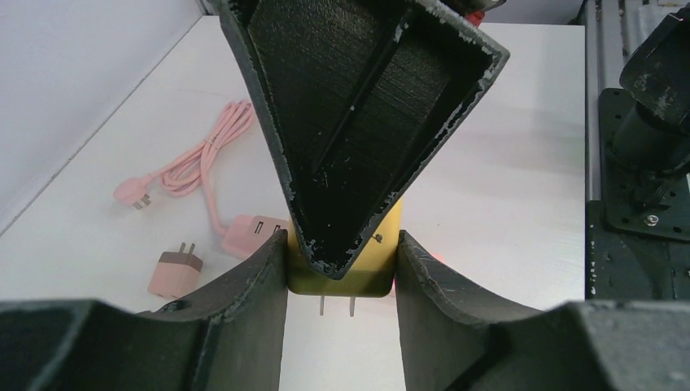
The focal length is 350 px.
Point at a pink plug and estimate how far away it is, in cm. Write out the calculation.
Location: (130, 195)
Endpoints: (131, 206), (133, 177)
Size in pixels = sqrt((133 - 131)^2 + (206 - 177)^2) = 29 px
True size ≈ 3.7 cm
Depth = focal length * true size / size in pixels = 350 * 3.7 / 29 = 44.7 cm
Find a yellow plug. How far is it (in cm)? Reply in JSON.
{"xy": [367, 280], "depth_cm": 12.8}
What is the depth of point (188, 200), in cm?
45.4
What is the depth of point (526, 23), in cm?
58.1
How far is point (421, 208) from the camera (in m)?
0.390
